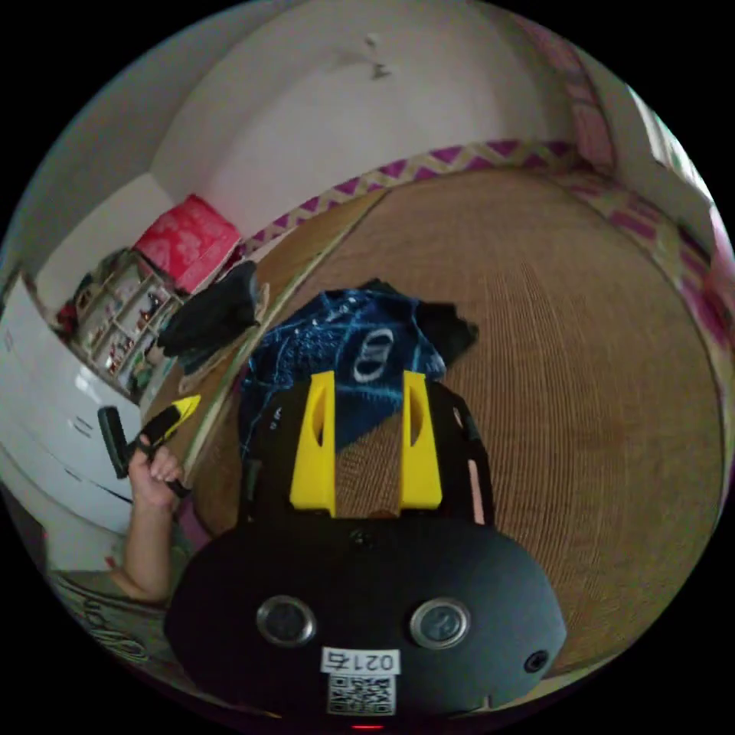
1. In this image, which is closer: pixel [199, 284] or pixel [378, 230]?
pixel [378, 230]
2. Can you estimate how far pixel [400, 187] is from pixel [378, 230]? Roughly is fine.
921 millimeters
3. What's the camera's distance to pixel [261, 223]? Roughly is fine.
2041 millimeters
4. How far does the camera sit from pixel [504, 426]? Roughly is fine.
222 millimeters
5. Distance of pixel [527, 233] from the lens? Roughly is fine.
412 millimeters
6. So how far away from us is pixel [400, 187] in this picture? Roughly is fine.
1225 millimeters
7. At what distance from the camera does pixel [492, 449] appear? Roughly is fine.
213 millimeters
